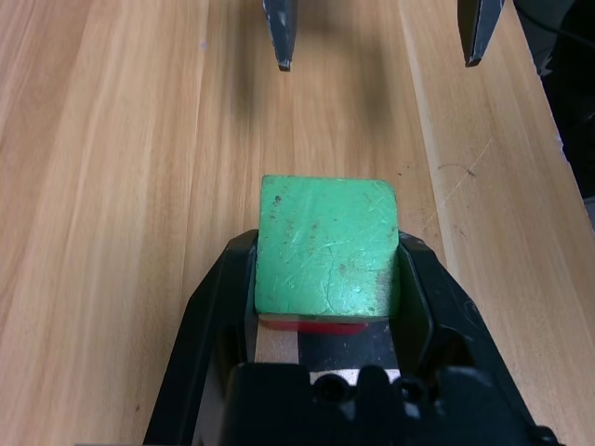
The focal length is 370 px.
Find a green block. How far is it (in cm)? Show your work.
Position in the image: (327, 265)
Edge pixels: (325, 318), (331, 178)
Apparent size = √((331 − 325)² + (318 − 178)²) = 140 px
Real size ≈ 4.3 cm
Depth = focal length × real size ÷ apparent size = 370 × 4.3 ÷ 140 = 11.4 cm
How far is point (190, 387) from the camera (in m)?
0.068
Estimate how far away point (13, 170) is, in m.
0.182
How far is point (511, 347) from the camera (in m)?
0.168
